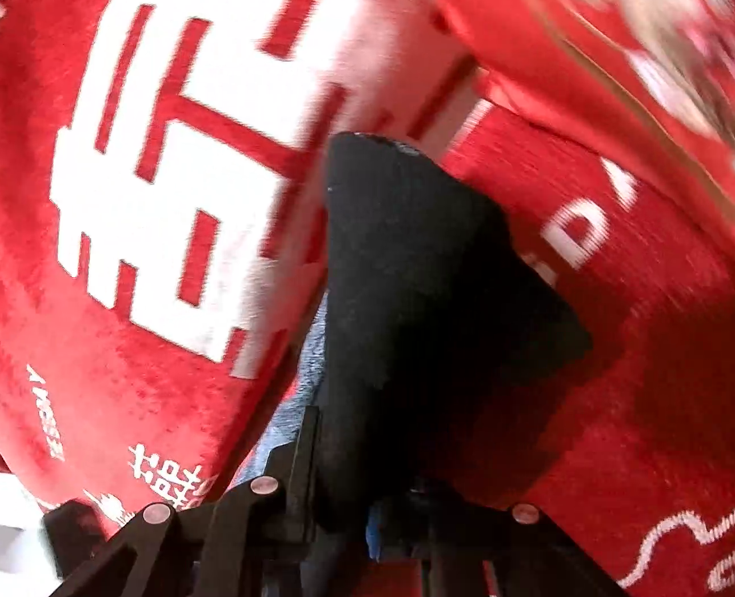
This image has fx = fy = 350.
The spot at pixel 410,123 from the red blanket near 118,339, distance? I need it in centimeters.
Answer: About 30.5cm apart.
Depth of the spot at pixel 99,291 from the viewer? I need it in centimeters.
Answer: I'd say 24.2cm.
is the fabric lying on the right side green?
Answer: no, it's red
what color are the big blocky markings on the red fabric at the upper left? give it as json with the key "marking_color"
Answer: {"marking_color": "white"}
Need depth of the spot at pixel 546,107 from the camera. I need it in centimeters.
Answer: About 13.8cm.
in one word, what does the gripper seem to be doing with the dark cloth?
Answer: holding
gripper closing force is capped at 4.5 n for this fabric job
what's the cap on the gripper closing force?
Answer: 4.5 n
